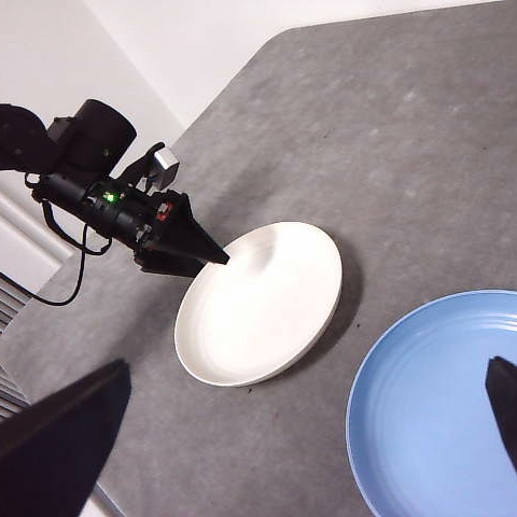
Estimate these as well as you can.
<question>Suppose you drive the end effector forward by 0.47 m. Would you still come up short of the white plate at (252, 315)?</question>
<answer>no</answer>
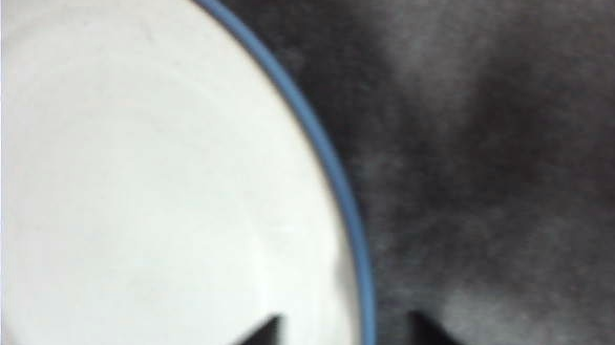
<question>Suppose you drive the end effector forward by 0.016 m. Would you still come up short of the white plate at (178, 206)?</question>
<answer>yes</answer>
